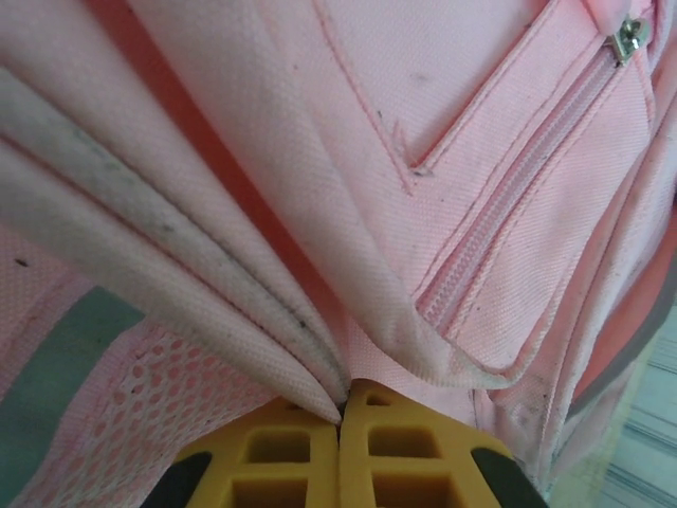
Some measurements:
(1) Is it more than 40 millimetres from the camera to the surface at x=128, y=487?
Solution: yep
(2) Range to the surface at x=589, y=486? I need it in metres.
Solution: 0.557 metres
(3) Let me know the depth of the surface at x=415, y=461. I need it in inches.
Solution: 2.4 inches
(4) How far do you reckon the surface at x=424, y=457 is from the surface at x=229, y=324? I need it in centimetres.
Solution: 4.1 centimetres
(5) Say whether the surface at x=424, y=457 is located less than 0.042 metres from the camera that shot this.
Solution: nope
